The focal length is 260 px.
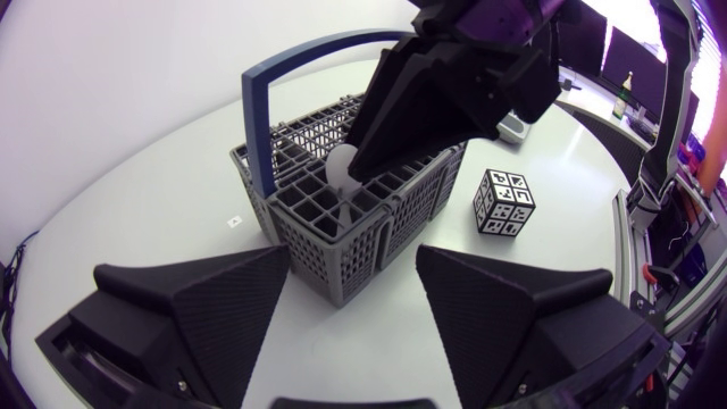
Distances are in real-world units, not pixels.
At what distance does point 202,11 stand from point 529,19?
0.615m

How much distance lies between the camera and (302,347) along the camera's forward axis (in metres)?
0.202

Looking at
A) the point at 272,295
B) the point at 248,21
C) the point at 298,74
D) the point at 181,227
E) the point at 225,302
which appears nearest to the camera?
the point at 225,302

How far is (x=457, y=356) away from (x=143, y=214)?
44.3 cm

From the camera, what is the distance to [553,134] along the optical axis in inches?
20.49

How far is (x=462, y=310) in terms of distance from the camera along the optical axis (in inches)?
2.69

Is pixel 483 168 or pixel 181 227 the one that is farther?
pixel 483 168

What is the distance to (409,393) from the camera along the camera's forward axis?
0.551 ft

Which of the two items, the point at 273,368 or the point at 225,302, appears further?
the point at 273,368

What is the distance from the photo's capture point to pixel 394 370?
0.186 metres

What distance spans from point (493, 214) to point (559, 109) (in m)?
0.755

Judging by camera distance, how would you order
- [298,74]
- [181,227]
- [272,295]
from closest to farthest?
[272,295], [181,227], [298,74]

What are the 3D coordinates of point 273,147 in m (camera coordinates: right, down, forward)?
(-0.072, -0.035, 0.224)

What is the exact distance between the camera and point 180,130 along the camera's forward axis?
49.8cm

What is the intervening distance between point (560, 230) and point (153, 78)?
2.704ft

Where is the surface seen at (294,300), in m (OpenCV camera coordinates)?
(-0.059, 0.117, 0.238)

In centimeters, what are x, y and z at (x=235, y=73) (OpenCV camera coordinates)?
(-30.0, -28.8, 56.9)

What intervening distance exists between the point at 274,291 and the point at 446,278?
0.063m

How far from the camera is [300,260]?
0.208 meters

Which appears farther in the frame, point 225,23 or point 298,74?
point 298,74

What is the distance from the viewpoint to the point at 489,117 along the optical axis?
0.381ft

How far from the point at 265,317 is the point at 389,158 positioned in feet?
0.339

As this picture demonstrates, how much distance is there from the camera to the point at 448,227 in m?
0.309
